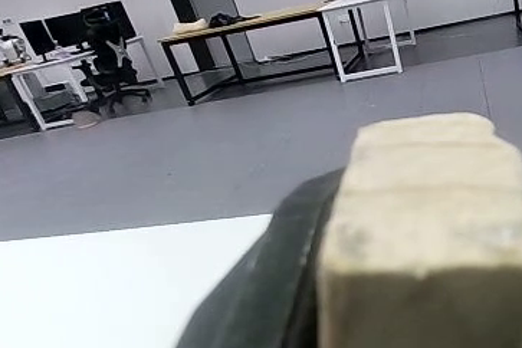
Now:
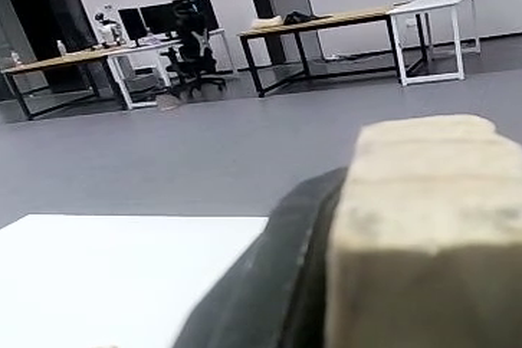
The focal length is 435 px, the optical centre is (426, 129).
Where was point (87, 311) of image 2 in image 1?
[32, 332]
